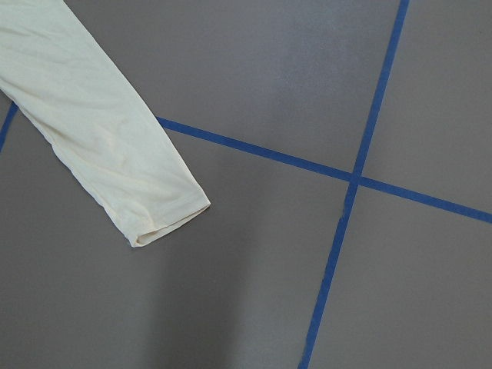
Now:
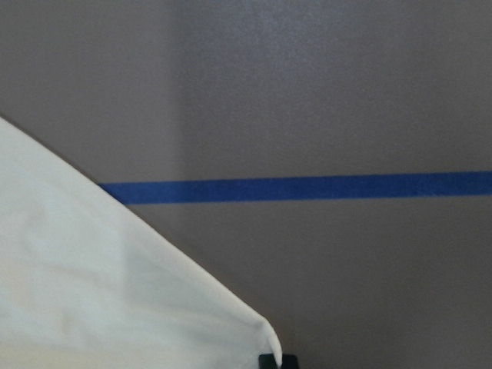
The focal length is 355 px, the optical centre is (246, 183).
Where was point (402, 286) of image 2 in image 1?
[254, 189]
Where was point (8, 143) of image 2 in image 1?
[125, 89]
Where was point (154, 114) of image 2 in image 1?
[185, 98]
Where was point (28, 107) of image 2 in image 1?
[138, 79]
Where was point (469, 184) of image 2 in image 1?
[289, 160]
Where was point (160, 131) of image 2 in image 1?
[185, 105]
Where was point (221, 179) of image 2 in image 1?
[201, 130]
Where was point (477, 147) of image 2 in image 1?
[296, 148]
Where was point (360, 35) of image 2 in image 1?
[269, 96]
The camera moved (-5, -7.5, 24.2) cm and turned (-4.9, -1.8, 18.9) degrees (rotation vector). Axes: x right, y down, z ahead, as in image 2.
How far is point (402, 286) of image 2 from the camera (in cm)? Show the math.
Match in image 1: (254, 189)
Lens distortion: small
Without the rotation = (254, 189) rotated by (4.9, 1.8, -18.9) degrees = (262, 154)
Disparity in x = 262 - 402 = -140 px
Pixels from centre = 262 - 246 = 16 px
Depth = (focal length * move right - pixels from centre * move ahead) / disparity = (355 * (-5) - 16 * 24.2) / (-140) = (-1775 - 387.2) / (-140) = -2162.2 / (-140) = 15.4 cm
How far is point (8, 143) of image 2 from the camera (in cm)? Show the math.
Match in image 1: (125, 89)
Lens distortion: small
Without the rotation = (125, 89) rotated by (4.9, 1.8, -18.9) degrees = (106, 101)
Disparity in x = 106 - 8 = 98 px
Pixels from centre = 106 - 246 = -140 px
Depth = (focal length * move right - pixels from centre * move ahead) / disparity = (355 * (-5) - (-140) * 24.2) / 98 = (-1775 - (-3388)) / 98 = 1613 / 98 = 16.5 cm
